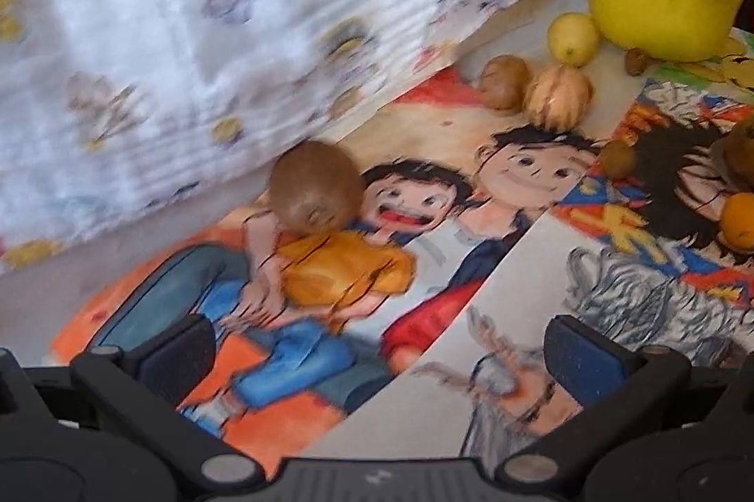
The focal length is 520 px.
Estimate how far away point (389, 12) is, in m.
0.285
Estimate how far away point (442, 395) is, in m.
0.204
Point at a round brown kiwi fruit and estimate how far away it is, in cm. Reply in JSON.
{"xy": [315, 186], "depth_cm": 28.0}
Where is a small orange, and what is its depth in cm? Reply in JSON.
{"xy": [744, 221], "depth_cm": 25.0}
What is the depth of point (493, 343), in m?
0.226
